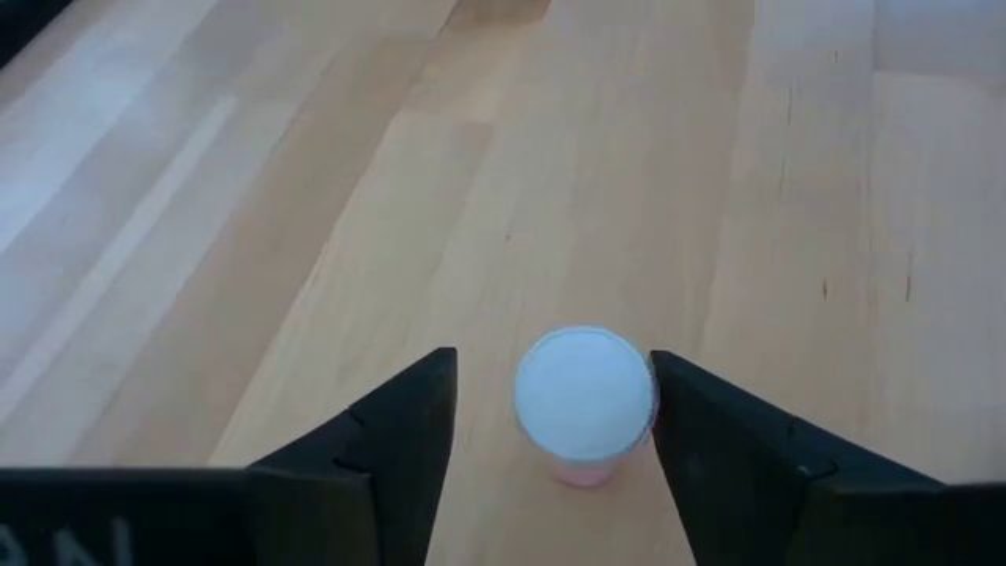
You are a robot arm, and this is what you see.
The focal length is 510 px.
Q: distance from camera to the small pink bottle @ (585, 400) (mm)?
A: 96mm.
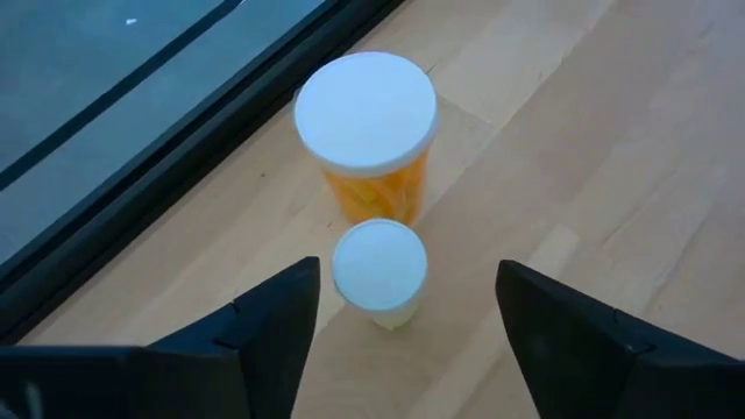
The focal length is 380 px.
Q: distance from camera to the small white-capped bottle @ (381, 270) (mm)?
A: 103mm.
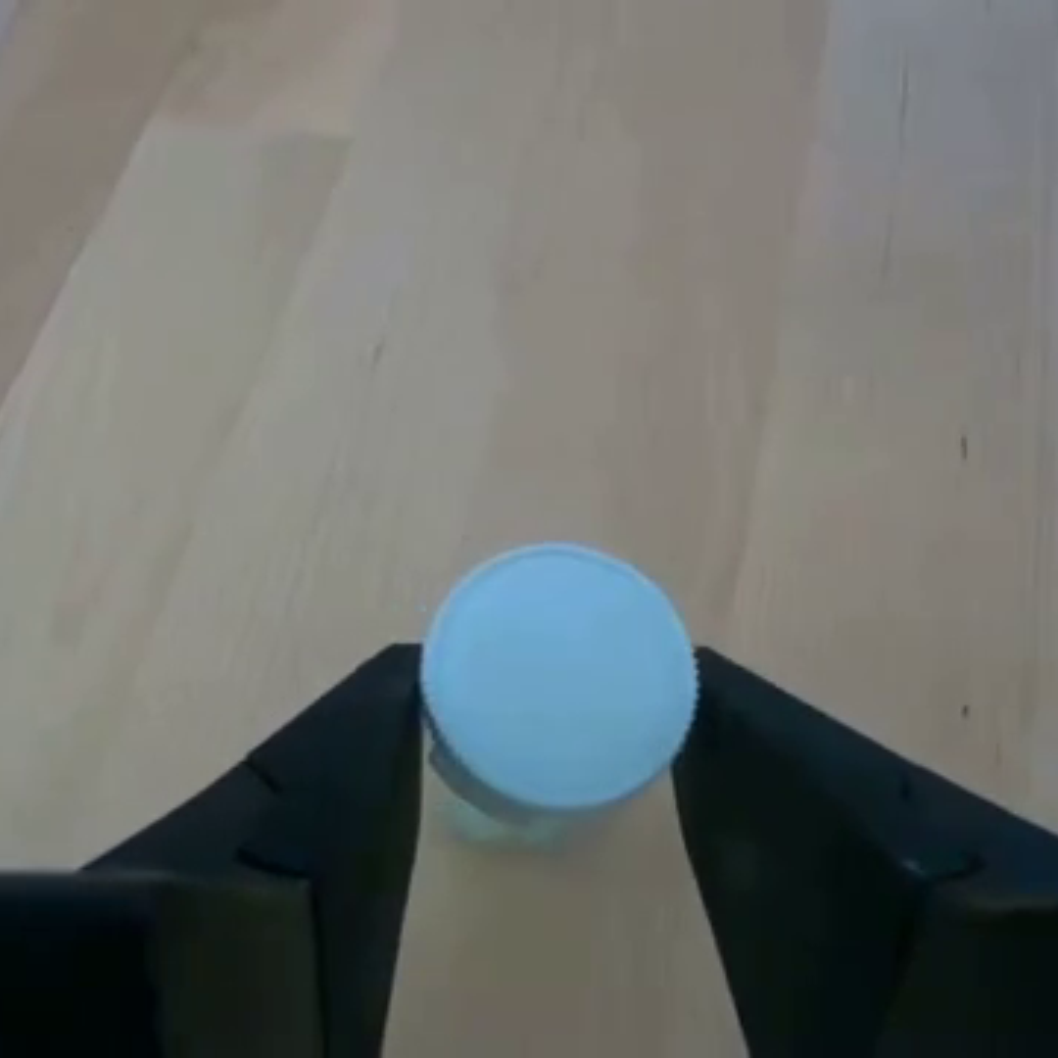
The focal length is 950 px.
Q: distance from camera to the white-capped bottle @ (556, 677) (mm)?
A: 93mm.
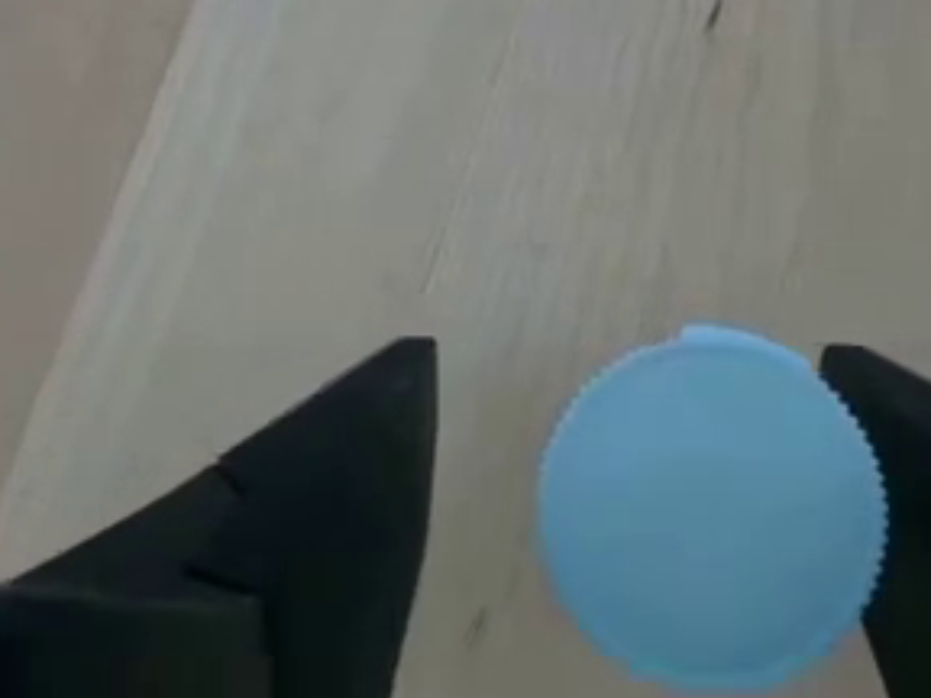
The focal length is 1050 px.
Q: distance from camera to the small bottle @ (712, 508) (mm)?
A: 78mm.
